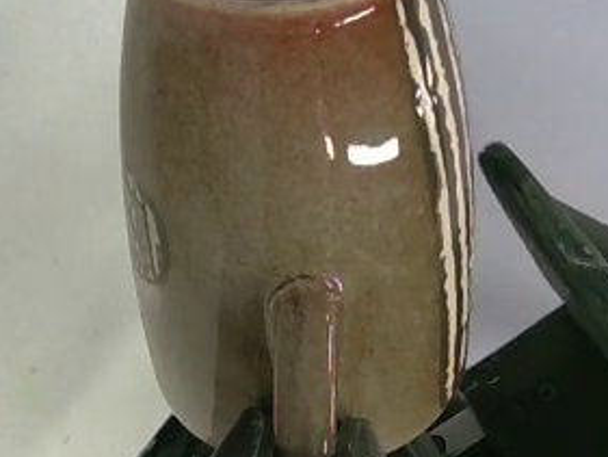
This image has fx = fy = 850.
Need depth of the surface at (342, 280) from the camera. A rough figure will do. Answer in a sentence. In camera coordinates, the surface at (342, 280) has a depth of 132 millimetres.
In terms of depth, which comes first from the camera: the surface at (245, 312) or the surface at (65, 213)? Answer in a sentence. Of the surface at (65, 213) and the surface at (245, 312), the one nearer the lens is the surface at (245, 312).
Depth to the surface at (492, 434), please. A rough figure will do. Answer in a sentence. The range from the camera to the surface at (492, 434) is 218 millimetres.
